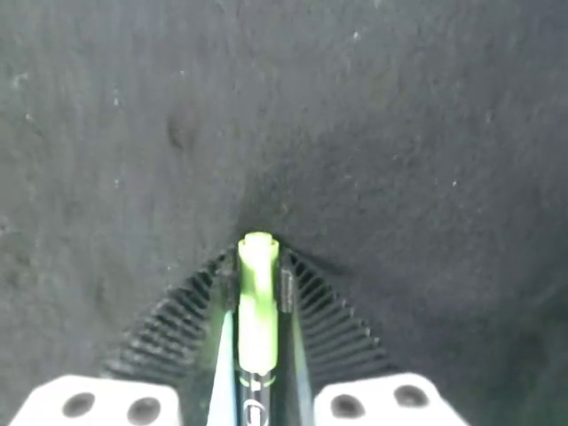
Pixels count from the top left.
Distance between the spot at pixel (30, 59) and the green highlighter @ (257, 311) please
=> Between the spot at pixel (30, 59) and the green highlighter @ (257, 311), the distance is 93 millimetres.
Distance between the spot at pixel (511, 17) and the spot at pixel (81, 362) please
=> Between the spot at pixel (511, 17) and the spot at pixel (81, 362), the distance is 159 millimetres.
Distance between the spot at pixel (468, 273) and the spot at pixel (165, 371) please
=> Between the spot at pixel (468, 273) and the spot at pixel (165, 371), the distance is 88 millimetres.
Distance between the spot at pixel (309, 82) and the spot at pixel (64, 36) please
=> Between the spot at pixel (309, 82) and the spot at pixel (64, 36), the distance is 64 millimetres.
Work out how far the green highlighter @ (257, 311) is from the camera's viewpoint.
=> Looking through the camera, the green highlighter @ (257, 311) is about 120 millimetres away.
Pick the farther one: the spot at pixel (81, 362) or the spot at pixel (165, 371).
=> Comparing the spot at pixel (165, 371) and the spot at pixel (81, 362), the more distant object is the spot at pixel (81, 362).
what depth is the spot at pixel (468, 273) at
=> The range from the camera to the spot at pixel (468, 273) is 118 millimetres.
